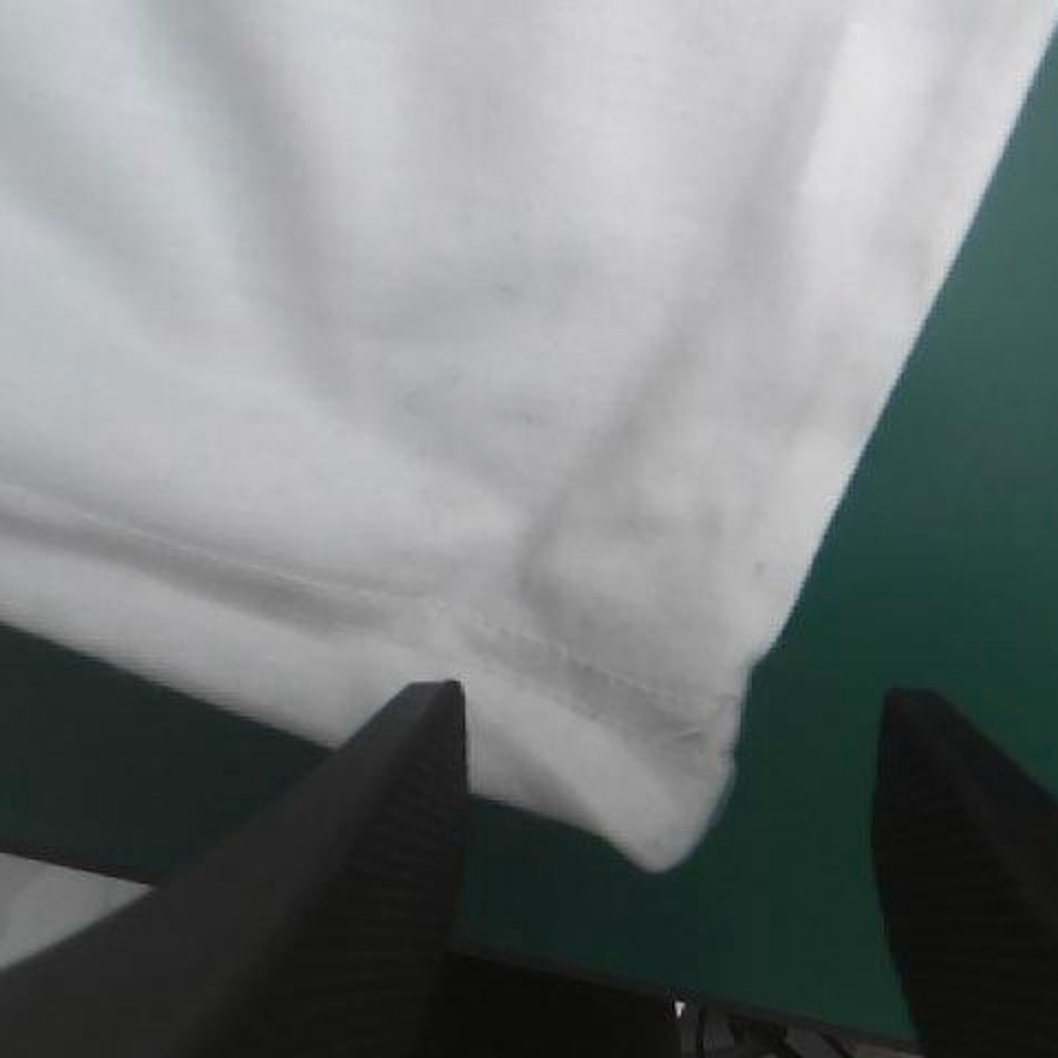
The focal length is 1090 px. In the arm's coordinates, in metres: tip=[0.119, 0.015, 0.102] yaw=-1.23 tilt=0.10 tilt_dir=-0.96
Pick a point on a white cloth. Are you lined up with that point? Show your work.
White cloth: pixel (415, 340)
Spot straight below the gripper: (655, 663)
Gap right in the picture ~ -0.030 m
Gap up in the picture ~ 0.041 m
Picture right, in the arm's axes = (cos(yaw), sin(yaw)) = (cos(-1.23), sin(-1.23)) = (0.334, -0.942)
Picture up, in the arm's axes = (-sin(yaw), cos(yaw)) = (0.942, 0.334)
Move = gap right * picture right + gap up * picture up = -0.030 * (0.334, -0.942) + 0.041 * (0.942, 0.334) = (0.029, 0.042) m
New position = tip + move = (0.119, 0.015) + (0.029, 0.042) = (0.148, 0.057) m
Distance to move = sqrt(0.029**2 + 0.042**2) = 0.051 m
Lined up (within 0.02 m)? 0.051 >= 0.02, so no
